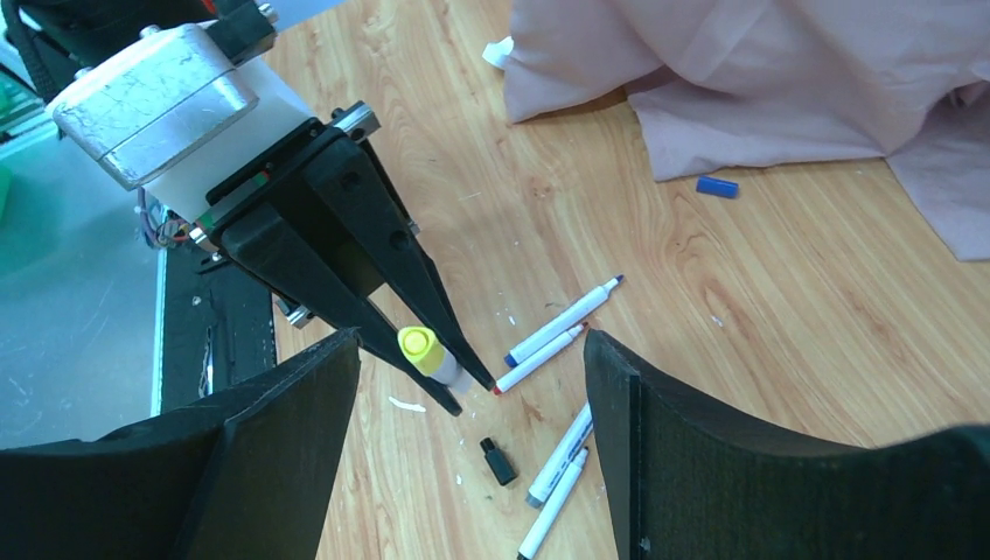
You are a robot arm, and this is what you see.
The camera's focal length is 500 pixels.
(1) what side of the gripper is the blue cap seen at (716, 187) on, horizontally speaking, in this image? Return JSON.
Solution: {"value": "right"}
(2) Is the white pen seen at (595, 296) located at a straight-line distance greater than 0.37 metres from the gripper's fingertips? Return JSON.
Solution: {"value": false}
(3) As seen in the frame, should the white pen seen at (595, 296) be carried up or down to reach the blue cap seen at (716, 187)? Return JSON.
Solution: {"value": "up"}
